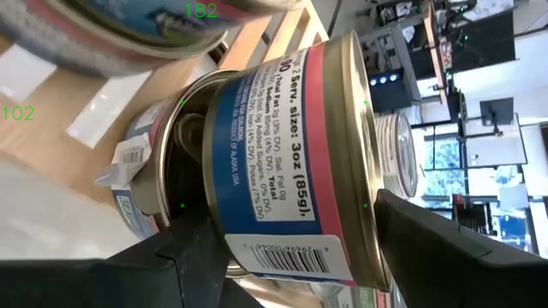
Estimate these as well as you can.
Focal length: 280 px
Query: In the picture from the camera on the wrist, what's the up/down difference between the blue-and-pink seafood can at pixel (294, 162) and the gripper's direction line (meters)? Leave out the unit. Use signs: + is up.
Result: 0.029
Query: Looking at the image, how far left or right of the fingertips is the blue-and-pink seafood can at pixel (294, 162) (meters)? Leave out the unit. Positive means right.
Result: -0.005
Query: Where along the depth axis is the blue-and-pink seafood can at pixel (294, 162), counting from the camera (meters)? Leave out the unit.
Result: 0.073
